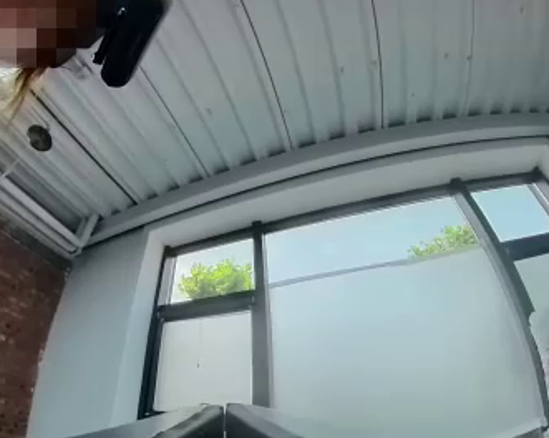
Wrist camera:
[request] Estimate the distance from the camera to point column 282, row 131. Give it in feet. A rough figure will do.
[reply] 6 feet
[request] Estimate the distance from the camera to point column 17, row 176. Give it in feet. A rough figure will do.
[reply] 6 feet
[request] Estimate the distance from the camera to point column 229, row 236. Give it in feet. A rough figure will do.
[reply] 7 feet
[request] Estimate the distance from the camera to point column 42, row 385. Give it in feet. A rough figure will do.
[reply] 4 feet
[request] Estimate the distance from the camera to point column 317, row 349. Give it in feet. A rough figure will do.
[reply] 5 feet
[request] Estimate the distance from the camera to point column 194, row 176. Give it in feet. A rough figure will do.
[reply] 7 feet
[request] Depth reading at point column 43, row 145? Give it in feet. A rough figure will do.
[reply] 4 feet
